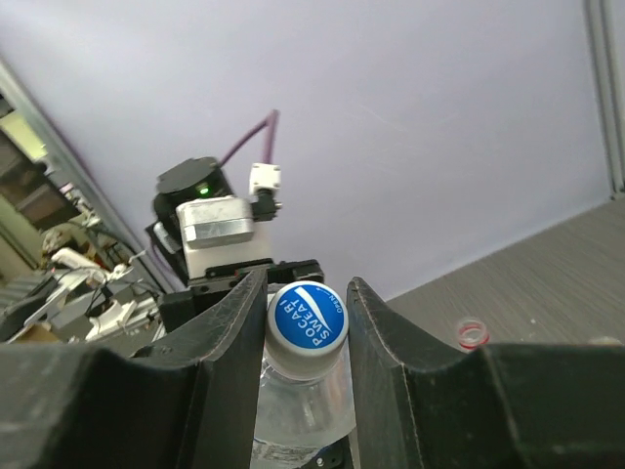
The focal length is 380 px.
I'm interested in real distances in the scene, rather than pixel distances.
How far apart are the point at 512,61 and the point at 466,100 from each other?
0.108 metres

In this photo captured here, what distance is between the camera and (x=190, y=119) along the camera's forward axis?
0.738m

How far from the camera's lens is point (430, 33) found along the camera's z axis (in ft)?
2.323

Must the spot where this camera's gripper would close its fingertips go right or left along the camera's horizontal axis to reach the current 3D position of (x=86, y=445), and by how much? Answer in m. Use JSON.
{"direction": "left", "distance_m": 0.020}

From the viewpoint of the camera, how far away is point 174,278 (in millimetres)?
848

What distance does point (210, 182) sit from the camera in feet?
0.987

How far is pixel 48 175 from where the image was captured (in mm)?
601

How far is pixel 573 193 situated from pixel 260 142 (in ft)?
2.313

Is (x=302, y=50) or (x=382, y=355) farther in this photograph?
(x=302, y=50)

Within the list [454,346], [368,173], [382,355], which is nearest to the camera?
[382,355]

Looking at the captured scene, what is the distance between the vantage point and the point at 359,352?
10.4cm

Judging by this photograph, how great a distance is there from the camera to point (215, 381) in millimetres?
70

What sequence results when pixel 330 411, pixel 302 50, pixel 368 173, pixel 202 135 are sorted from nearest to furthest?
pixel 330 411 → pixel 302 50 → pixel 202 135 → pixel 368 173

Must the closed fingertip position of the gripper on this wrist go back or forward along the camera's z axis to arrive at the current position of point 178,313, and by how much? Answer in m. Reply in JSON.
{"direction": "forward", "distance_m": 0.098}

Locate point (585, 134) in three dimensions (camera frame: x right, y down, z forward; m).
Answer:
(0.576, -0.211, 0.802)

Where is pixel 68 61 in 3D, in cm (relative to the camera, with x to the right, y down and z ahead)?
(-44.2, -31.2, 68.2)

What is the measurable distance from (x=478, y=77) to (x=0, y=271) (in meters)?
6.588

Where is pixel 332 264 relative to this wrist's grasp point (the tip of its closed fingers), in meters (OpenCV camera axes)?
(0.045, 0.051, 0.732)

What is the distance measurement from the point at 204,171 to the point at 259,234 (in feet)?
0.272

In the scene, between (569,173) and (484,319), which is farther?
(569,173)

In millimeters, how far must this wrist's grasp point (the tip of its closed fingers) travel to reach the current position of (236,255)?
129

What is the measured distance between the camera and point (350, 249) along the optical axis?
87.0 cm

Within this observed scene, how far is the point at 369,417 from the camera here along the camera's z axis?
86 millimetres

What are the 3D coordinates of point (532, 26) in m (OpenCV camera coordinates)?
(0.413, -0.391, 0.714)

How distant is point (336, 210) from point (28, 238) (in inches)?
242.42

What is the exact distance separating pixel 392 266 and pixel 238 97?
1.627 ft

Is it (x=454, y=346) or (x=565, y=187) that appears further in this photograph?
(x=565, y=187)
